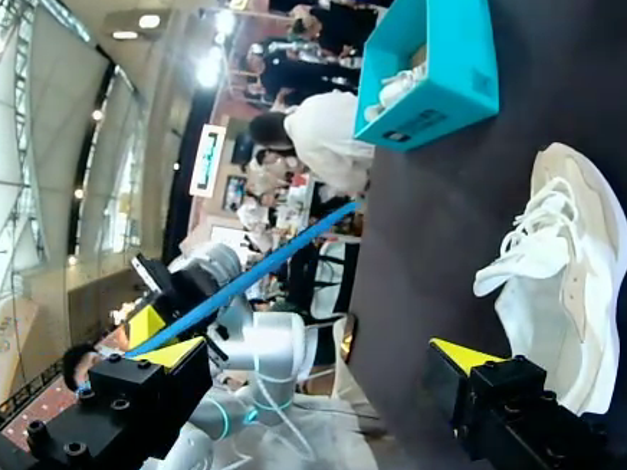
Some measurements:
Tell me the distance from the viewpoint to the surface at (294, 118).
The surface at (294, 118) lies at roughly 1.2 meters from the camera.

How far from the camera would you say the surface at (511, 196) is?
From where the picture was taken, the surface at (511, 196) is about 0.4 meters away.

Which is closer: the surface at (304, 184), the surface at (200, 295)?
Depth-wise, of the surface at (304, 184) and the surface at (200, 295), the nearer is the surface at (200, 295).

Range to the surface at (350, 12)?
From the viewpoint of this photo, the surface at (350, 12) is 2.4 meters away.

Quick sanity check: the surface at (151, 161) more than 10 meters out from the camera? Return a boolean.
False

